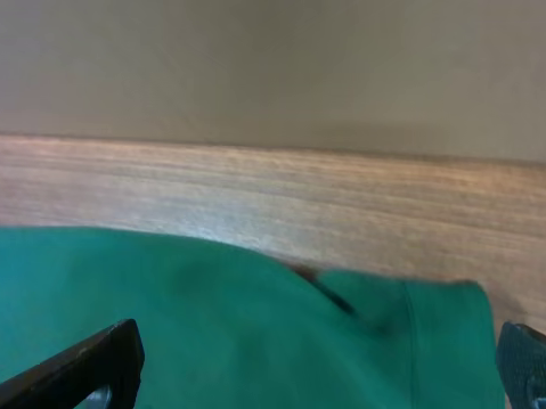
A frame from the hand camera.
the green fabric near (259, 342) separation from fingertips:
13.4 centimeters
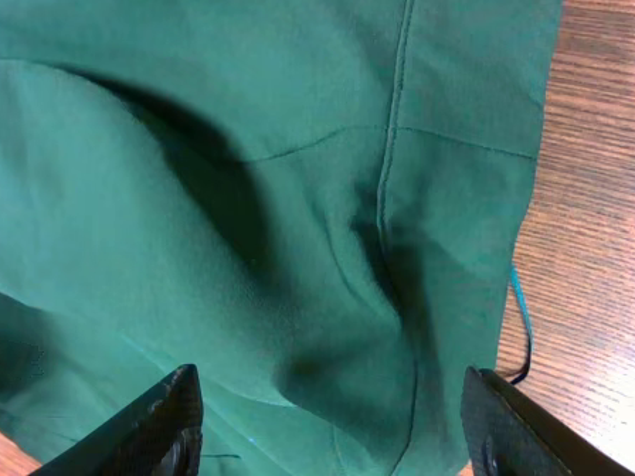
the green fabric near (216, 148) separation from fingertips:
13.8 centimeters
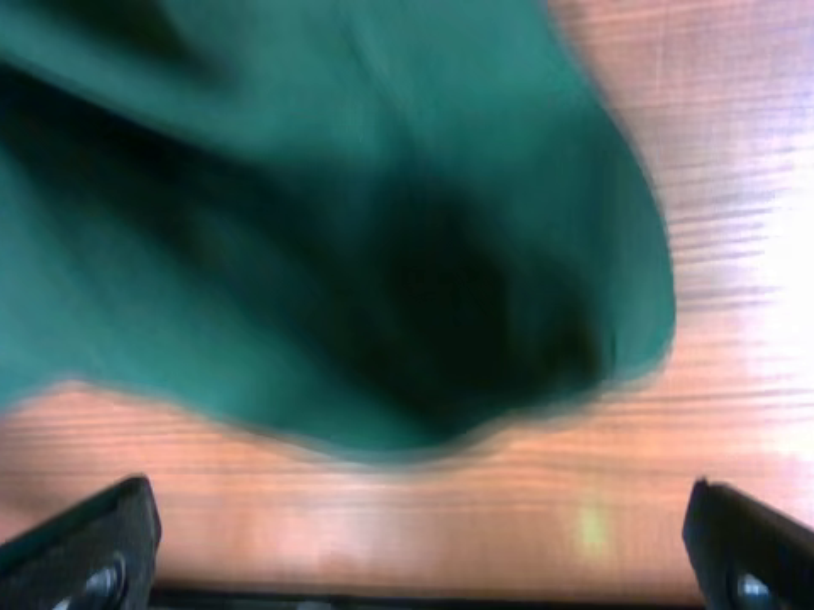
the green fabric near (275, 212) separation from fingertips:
11.5 centimeters
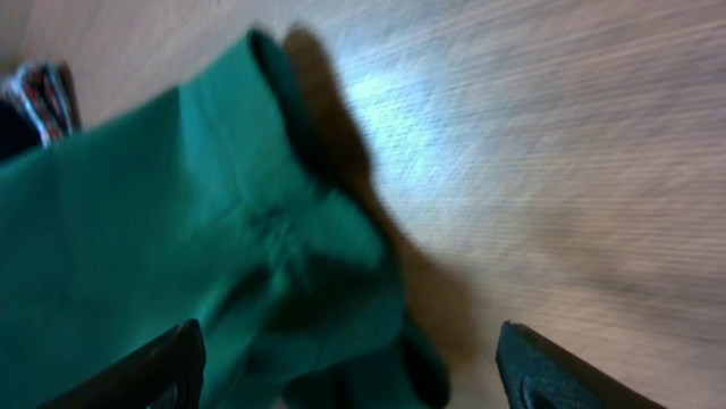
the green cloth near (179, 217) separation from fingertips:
14.1 centimeters
